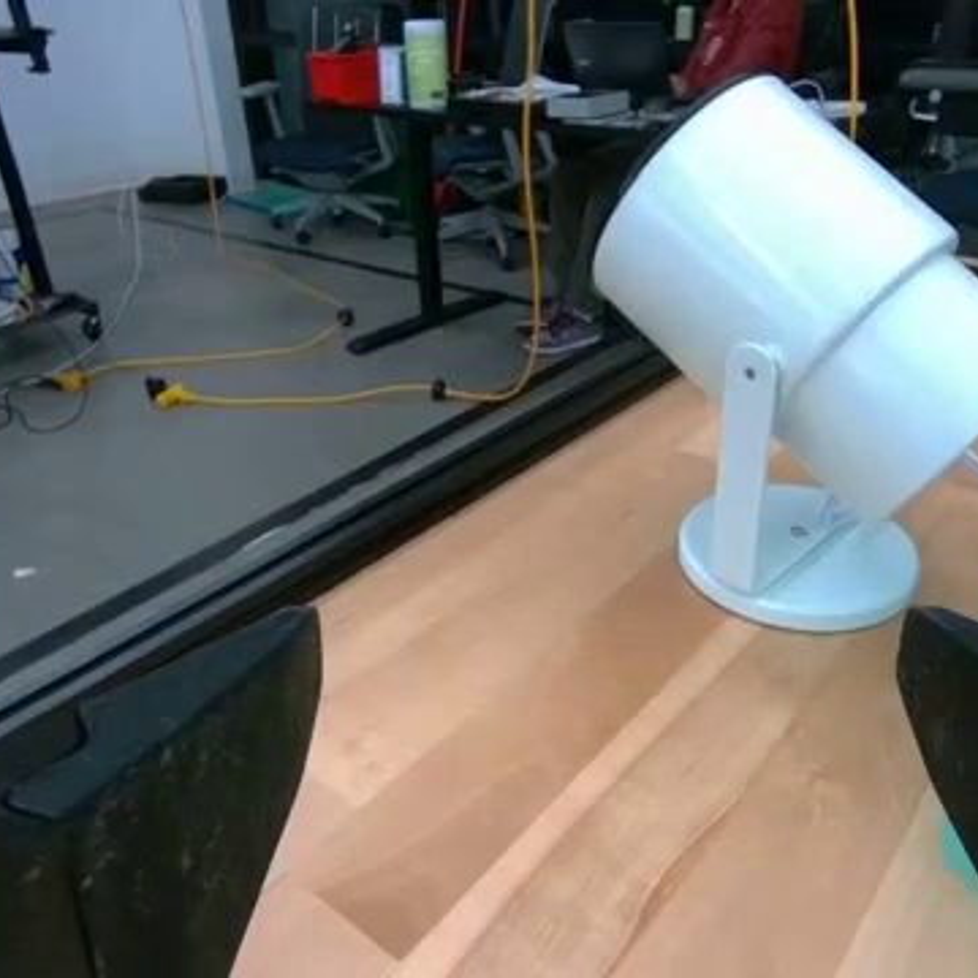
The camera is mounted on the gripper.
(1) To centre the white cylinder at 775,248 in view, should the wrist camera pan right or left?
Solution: right
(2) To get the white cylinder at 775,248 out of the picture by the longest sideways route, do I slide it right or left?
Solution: left
